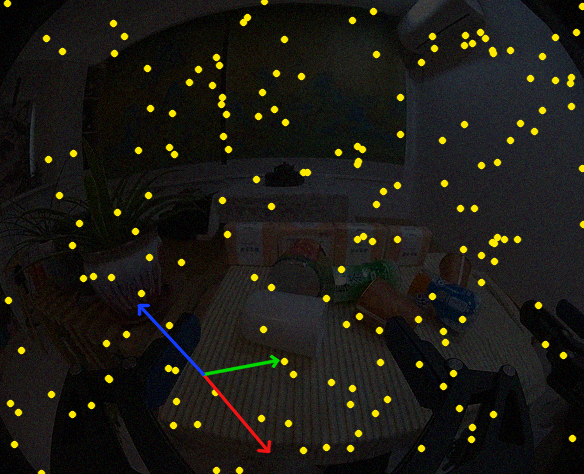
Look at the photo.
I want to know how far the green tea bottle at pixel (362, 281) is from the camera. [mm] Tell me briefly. Roughly 332mm from the viewpoint.
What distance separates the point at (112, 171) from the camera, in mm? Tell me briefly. Around 1664mm.
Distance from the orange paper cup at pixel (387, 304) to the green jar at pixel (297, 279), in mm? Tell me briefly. Around 133mm, point to point.
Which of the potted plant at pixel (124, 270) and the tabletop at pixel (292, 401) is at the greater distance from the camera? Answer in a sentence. That would be the potted plant.
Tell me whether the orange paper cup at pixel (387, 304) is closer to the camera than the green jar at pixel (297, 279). Yes.
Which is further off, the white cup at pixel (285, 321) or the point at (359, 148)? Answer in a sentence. The point at (359, 148) lies farther out.
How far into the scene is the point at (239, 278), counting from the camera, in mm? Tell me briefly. Depth: 425mm.
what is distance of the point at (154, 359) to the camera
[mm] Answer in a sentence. I'd estimate 65mm.
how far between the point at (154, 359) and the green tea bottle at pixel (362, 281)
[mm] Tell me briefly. ~310mm
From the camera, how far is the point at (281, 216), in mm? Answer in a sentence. The depth is 1131mm.
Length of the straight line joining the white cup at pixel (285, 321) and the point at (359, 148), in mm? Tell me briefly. Around 1699mm, point to point.
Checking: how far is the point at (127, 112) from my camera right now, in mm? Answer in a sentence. It's roughly 1413mm from the lens.
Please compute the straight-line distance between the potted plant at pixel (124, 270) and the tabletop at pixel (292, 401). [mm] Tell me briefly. About 284mm.
